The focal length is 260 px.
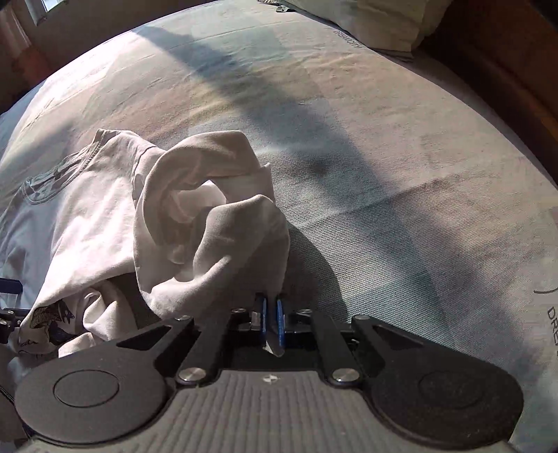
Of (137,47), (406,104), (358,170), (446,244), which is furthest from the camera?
(137,47)

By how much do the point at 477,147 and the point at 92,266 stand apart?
419 millimetres

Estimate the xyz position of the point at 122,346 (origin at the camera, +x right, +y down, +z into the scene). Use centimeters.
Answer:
(-4.5, 3.4, 6.5)

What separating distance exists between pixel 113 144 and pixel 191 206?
21.7 centimetres

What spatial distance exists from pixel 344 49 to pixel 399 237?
36.9 centimetres

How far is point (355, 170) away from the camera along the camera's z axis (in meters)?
0.226

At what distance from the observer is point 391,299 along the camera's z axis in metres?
0.170

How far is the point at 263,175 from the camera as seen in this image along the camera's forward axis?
5.96 inches

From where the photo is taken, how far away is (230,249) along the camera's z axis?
130 millimetres

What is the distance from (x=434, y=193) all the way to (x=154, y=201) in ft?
0.763

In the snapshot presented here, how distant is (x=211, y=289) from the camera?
0.131 m

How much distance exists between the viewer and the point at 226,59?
14.34 inches

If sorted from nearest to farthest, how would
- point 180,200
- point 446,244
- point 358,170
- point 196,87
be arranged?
point 180,200
point 446,244
point 358,170
point 196,87

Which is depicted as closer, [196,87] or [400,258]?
[400,258]

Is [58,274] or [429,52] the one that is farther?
[429,52]

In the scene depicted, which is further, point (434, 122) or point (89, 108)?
point (89, 108)

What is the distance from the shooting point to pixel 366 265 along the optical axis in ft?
0.606

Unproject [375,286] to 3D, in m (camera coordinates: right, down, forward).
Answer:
(0.077, 0.036, 0.176)

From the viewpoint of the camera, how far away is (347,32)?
400mm

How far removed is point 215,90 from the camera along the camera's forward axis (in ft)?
1.033

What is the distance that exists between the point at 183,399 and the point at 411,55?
1.740 feet

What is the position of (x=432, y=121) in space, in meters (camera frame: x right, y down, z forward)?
(0.203, -0.145, 0.253)

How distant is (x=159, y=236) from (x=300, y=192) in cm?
12.4
